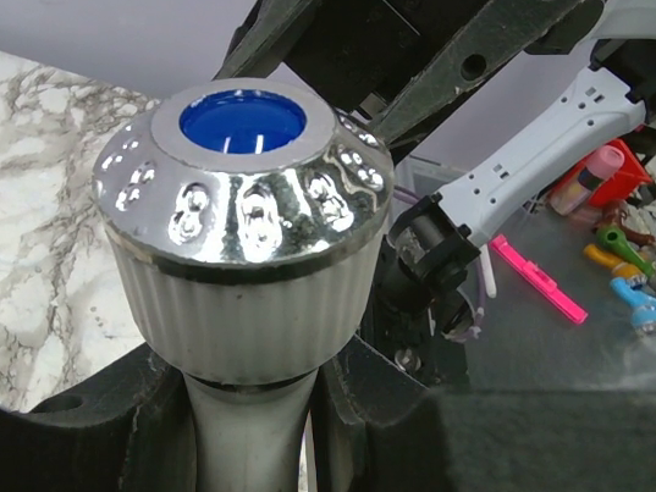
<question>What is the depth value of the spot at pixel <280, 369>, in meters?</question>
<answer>0.068</answer>
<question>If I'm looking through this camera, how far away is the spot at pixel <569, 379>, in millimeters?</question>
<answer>674</answer>
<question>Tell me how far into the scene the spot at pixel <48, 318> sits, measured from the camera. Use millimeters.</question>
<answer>485</answer>
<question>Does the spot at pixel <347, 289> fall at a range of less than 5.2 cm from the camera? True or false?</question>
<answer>False</answer>
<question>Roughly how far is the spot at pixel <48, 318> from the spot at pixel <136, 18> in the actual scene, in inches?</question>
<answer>17.8</answer>
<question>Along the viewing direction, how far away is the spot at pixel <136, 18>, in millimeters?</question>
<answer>716</answer>
